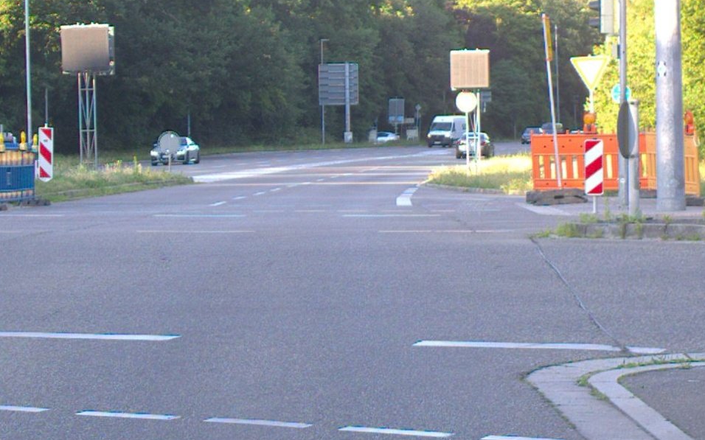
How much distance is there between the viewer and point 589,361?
14.4 m

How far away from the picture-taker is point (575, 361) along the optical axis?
14382 mm

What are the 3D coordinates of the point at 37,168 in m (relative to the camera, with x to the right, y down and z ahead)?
(-5.37, -0.87, 43.08)

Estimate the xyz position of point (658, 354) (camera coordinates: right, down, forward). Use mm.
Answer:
(1763, 772, 14652)

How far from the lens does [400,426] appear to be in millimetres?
11721

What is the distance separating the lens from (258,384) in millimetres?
13342

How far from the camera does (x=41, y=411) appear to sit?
1223cm

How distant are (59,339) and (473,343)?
2658mm

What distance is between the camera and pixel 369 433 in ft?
37.2

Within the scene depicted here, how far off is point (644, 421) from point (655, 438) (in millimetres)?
577

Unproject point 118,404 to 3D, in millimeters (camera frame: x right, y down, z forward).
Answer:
(-1176, 920, 12682)

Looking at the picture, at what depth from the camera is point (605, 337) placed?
51.1 ft

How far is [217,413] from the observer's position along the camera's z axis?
1222cm

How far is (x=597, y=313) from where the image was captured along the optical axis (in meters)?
17.2
